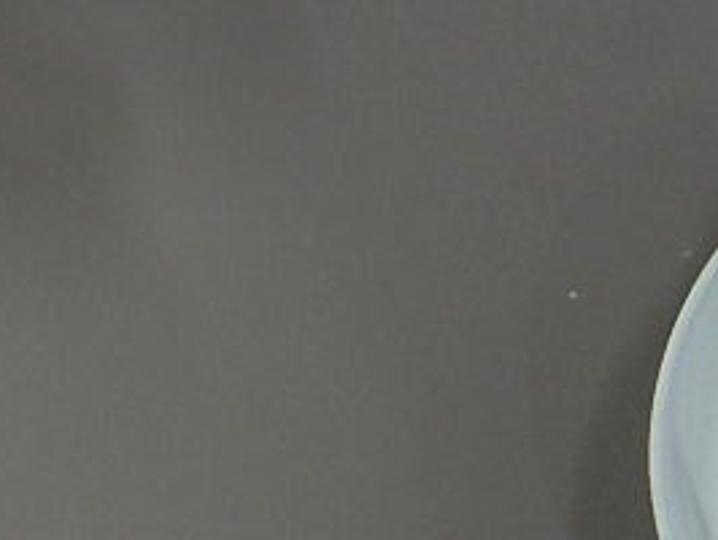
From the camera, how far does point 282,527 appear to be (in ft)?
1.275

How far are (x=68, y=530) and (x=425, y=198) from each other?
15.2cm

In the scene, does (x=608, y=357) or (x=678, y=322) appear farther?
(x=608, y=357)

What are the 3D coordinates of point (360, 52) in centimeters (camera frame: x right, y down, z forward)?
(0.0, -6.8, 39.6)

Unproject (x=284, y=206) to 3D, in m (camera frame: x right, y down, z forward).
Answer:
(-0.023, -0.020, 0.393)

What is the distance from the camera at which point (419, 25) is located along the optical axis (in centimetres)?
39.7

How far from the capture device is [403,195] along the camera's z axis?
0.395 metres

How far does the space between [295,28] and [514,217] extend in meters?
0.090

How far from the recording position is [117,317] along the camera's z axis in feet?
1.275

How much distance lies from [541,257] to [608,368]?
1.55 inches

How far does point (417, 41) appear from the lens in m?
0.397

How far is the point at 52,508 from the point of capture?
385 mm

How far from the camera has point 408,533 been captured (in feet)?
1.283

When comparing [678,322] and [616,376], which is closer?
[678,322]

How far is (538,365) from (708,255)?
0.061 metres

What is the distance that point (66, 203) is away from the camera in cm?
38.9

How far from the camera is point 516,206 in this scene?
0.397m

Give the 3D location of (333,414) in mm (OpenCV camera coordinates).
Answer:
(-8, 45, 391)

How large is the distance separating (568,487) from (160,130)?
0.547 ft

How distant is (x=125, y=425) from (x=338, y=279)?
3.18 inches

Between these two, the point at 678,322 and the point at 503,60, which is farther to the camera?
the point at 503,60
